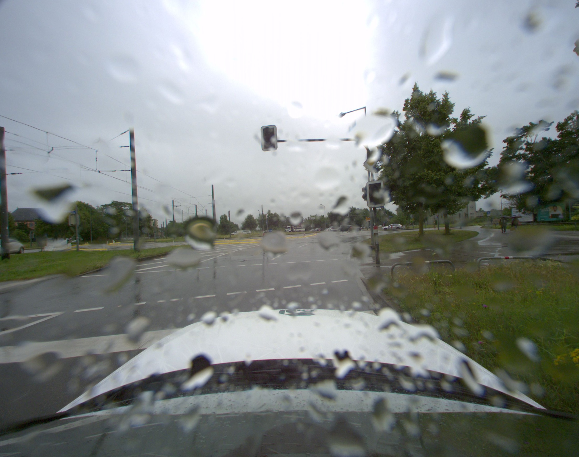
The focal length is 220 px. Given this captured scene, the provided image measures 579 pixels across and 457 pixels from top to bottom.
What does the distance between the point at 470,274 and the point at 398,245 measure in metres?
10.7

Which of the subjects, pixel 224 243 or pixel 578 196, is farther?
pixel 578 196

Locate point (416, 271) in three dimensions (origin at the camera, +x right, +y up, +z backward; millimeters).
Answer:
(2850, -1025, -5042)

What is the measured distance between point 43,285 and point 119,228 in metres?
87.8

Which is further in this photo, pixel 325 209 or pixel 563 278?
pixel 325 209

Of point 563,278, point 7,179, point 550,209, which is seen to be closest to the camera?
point 563,278

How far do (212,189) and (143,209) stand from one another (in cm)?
5427

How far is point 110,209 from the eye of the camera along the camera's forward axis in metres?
70.7

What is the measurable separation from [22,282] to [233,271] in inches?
260

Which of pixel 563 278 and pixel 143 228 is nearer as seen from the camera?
pixel 563 278

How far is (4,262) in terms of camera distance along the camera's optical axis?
1372 cm

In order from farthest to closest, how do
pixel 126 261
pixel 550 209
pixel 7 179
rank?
1. pixel 550 209
2. pixel 7 179
3. pixel 126 261

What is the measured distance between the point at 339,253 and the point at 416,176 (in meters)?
7.68

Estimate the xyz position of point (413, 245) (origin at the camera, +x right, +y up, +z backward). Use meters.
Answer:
(7.47, -1.15, -13.53)

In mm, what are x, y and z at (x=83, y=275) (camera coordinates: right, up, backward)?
(-7573, -1706, -7800)

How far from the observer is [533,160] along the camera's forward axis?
35337 mm

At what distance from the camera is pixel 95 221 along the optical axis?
233 feet

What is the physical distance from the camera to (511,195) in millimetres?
36205

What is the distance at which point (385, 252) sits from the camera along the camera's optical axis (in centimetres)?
1131

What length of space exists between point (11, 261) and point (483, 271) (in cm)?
2378

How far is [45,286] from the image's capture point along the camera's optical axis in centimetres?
620

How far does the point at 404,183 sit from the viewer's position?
602 inches

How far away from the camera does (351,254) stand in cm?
1107
